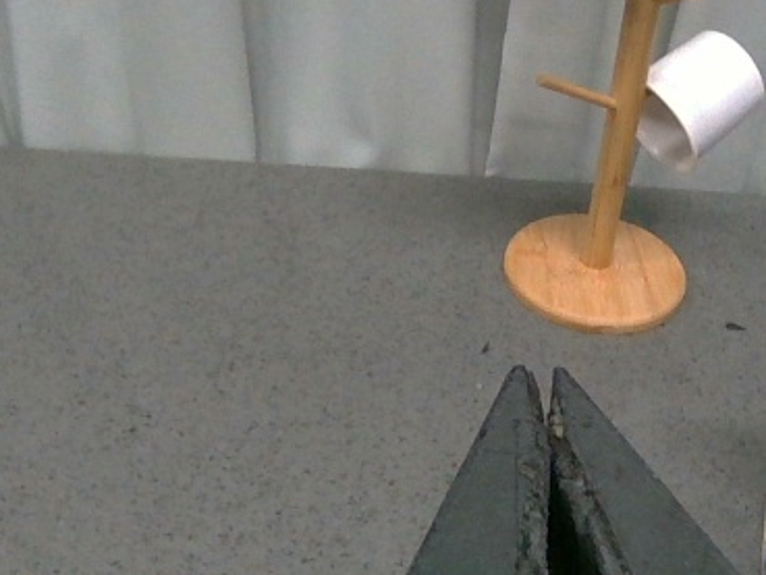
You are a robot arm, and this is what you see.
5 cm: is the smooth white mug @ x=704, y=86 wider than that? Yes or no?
Yes
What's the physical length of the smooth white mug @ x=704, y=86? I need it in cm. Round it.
Around 9 cm
